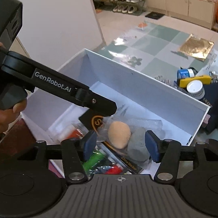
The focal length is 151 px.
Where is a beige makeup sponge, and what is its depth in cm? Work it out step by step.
Pixel: (120, 134)
Endpoints: (113, 147), (123, 122)
Apparent size = sqrt((123 - 113)^2 + (147 - 122)^2) = 27 px
Actual size ≈ 4.6 cm
Depth = focal length * actual size / apparent size = 151 * 4.6 / 27 = 25.7 cm
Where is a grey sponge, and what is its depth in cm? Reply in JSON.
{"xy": [138, 145], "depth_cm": 22.9}
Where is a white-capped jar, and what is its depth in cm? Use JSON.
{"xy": [195, 87], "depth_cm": 28.4}
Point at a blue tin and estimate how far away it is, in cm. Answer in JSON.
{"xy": [185, 73], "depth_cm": 32.1}
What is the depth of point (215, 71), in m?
0.34
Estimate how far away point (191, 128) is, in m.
0.25
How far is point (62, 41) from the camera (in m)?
1.37
